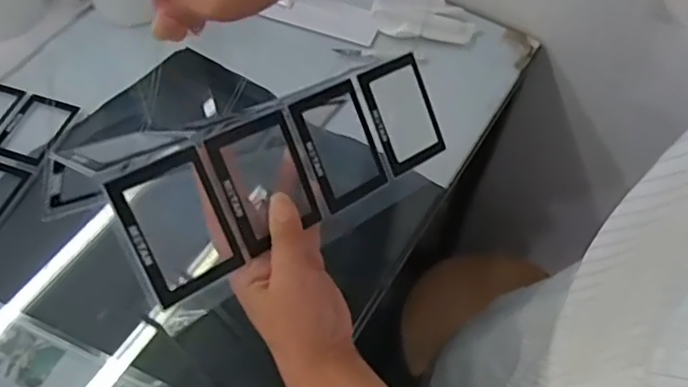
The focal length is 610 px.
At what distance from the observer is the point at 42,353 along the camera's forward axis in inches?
21.48

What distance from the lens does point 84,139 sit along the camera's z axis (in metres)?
0.69

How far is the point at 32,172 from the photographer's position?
0.64 metres

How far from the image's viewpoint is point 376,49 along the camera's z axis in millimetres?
745

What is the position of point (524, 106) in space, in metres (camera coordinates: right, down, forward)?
(0.291, -0.140, 0.983)

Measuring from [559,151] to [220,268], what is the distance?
0.76 meters

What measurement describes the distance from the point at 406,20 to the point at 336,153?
0.662 ft

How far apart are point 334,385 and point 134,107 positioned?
17.83 inches

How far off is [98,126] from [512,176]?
2.303ft

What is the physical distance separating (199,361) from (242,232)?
203 millimetres

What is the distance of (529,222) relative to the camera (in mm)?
1092

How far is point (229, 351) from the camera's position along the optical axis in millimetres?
570

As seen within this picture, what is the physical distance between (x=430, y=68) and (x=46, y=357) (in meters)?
0.51

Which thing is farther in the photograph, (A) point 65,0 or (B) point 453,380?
(A) point 65,0

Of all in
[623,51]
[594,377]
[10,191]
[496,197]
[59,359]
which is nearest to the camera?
[594,377]

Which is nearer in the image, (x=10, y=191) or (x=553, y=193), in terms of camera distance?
(x=10, y=191)

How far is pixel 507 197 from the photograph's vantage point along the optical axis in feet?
3.62

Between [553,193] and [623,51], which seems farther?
[553,193]

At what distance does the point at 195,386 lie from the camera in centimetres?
54.1

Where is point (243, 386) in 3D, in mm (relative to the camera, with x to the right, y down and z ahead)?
(-92, 177, 558)

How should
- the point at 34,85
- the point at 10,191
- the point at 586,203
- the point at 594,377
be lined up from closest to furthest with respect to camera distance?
1. the point at 594,377
2. the point at 10,191
3. the point at 34,85
4. the point at 586,203

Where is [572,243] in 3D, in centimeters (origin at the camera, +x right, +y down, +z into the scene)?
(38.4, 8.3, 102.1)

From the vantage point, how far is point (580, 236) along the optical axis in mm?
1012
